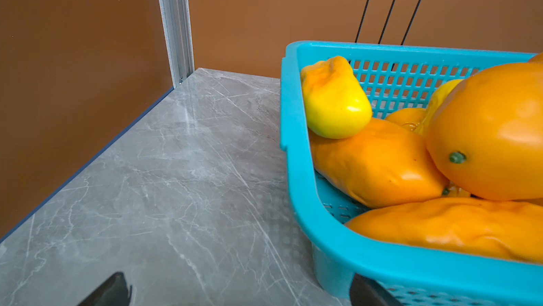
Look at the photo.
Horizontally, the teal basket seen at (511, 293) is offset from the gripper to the right.
